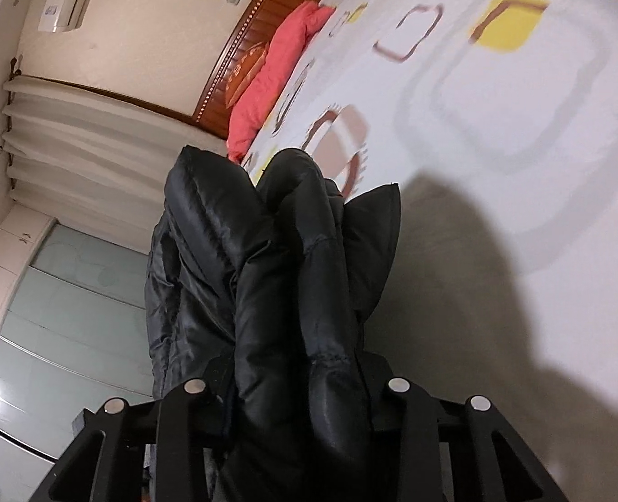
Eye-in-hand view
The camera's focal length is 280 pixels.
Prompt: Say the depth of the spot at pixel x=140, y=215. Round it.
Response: 199 centimeters

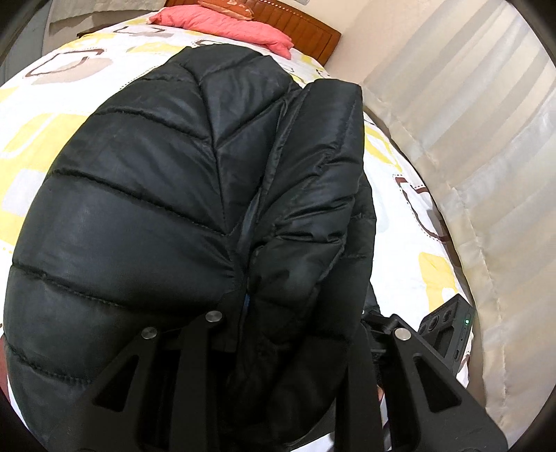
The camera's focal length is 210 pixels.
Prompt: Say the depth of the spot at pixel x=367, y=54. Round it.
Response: 94 centimeters

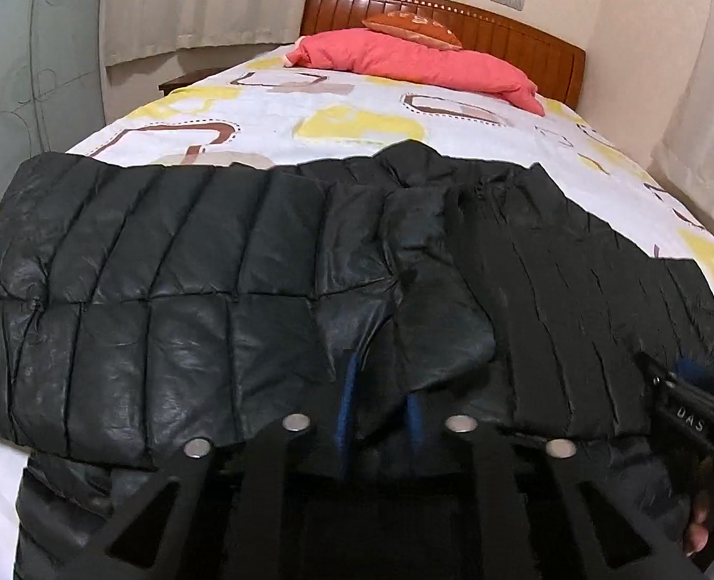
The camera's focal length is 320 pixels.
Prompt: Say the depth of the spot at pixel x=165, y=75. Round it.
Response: 132 centimeters

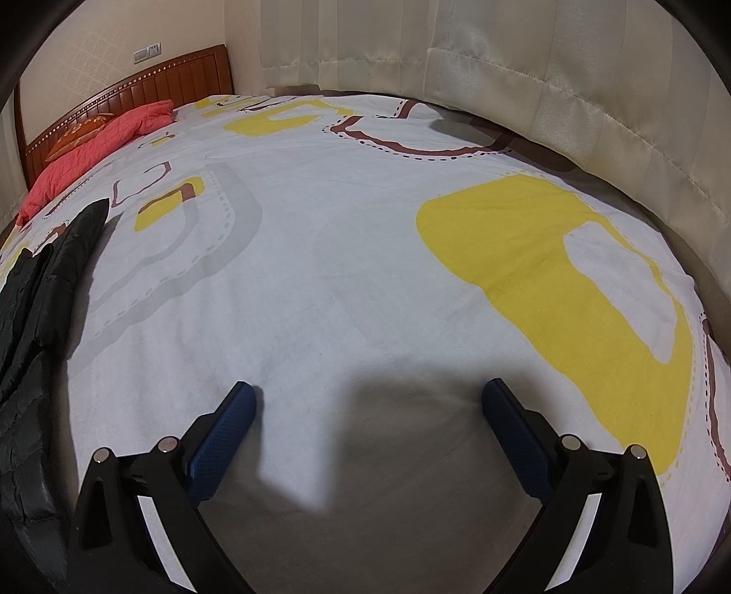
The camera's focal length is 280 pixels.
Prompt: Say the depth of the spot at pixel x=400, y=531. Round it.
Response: 7 centimeters

